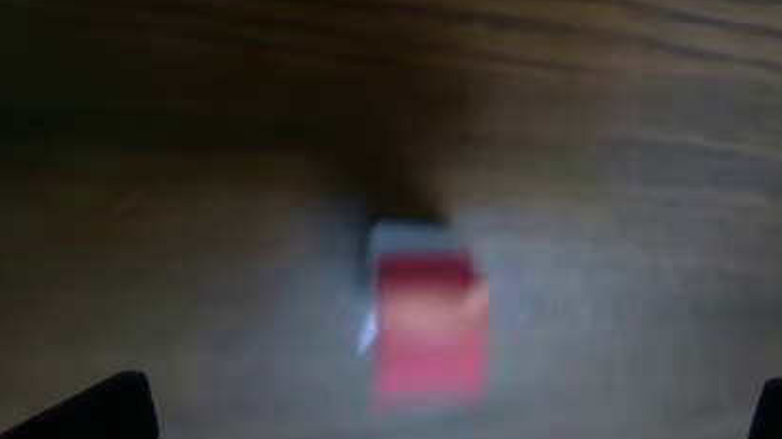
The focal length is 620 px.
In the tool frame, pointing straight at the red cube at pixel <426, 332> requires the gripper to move down.
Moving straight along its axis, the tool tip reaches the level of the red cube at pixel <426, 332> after 4.3 cm.
